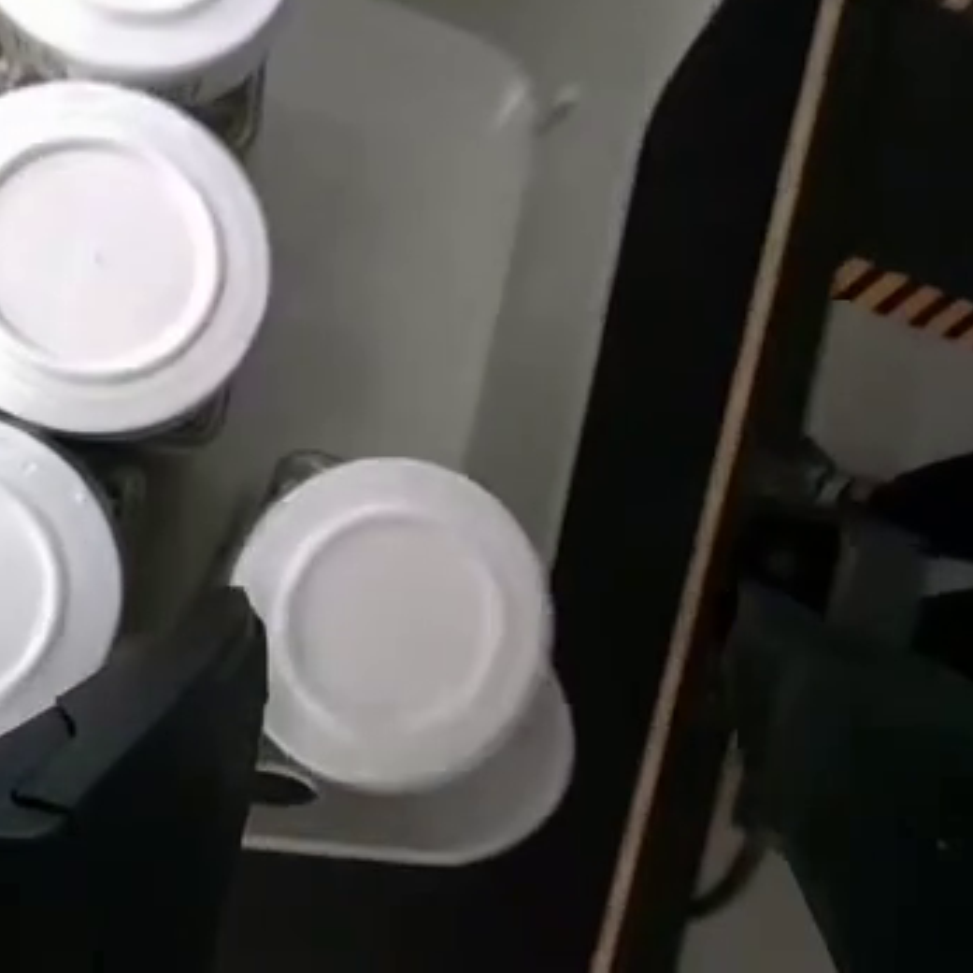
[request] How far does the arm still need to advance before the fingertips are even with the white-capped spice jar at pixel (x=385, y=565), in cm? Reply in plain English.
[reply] The forward distance from the fingertips along the approach axis to the white-capped spice jar at pixel (x=385, y=565) is 1.0 cm.
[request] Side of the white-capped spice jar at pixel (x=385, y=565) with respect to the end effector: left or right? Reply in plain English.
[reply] Relative to the end effector, the white-capped spice jar at pixel (x=385, y=565) falls on the left.
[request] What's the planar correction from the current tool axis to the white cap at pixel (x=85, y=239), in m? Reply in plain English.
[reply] The in-plane displacement from the gripper axis to the white cap at pixel (x=85, y=239) amounts to 0.049 m to the left and 0.045 m up.
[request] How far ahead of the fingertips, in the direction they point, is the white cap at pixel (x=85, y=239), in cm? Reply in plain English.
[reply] The forward distance from the fingertips along the approach axis to the white cap at pixel (x=85, y=239) is 1.6 cm.
